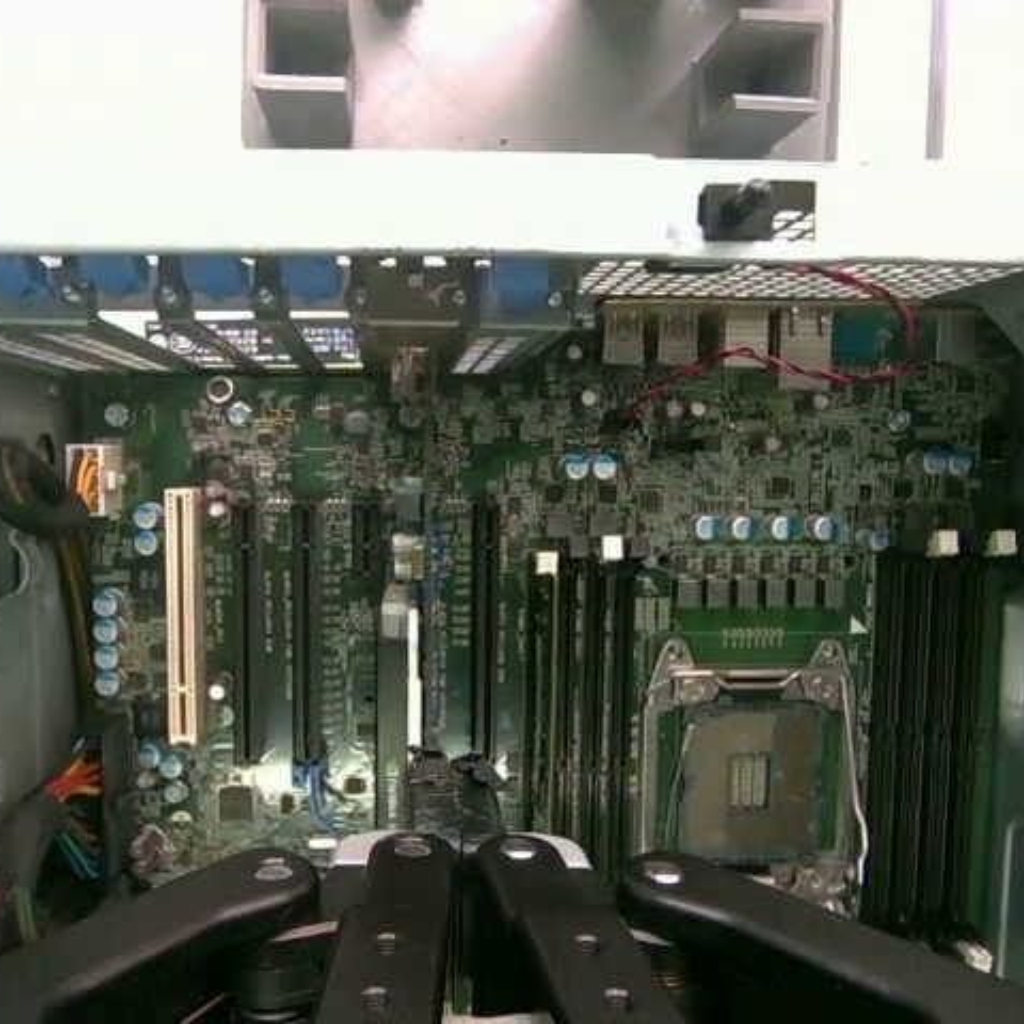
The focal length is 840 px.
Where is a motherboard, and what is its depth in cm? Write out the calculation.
Position in the image: (555, 574)
Opposite edges: (95, 598), (880, 626)
Size in the image = √((880 - 95)² + (626 - 598)²) = 785 px
Actual size ≈ 27.4 cm
Depth = focal length × actual size / size in the image = 840 × 27.4 / 785 = 29.3 cm
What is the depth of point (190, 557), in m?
0.276
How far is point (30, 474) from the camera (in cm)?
23.5
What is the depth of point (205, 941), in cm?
9.0
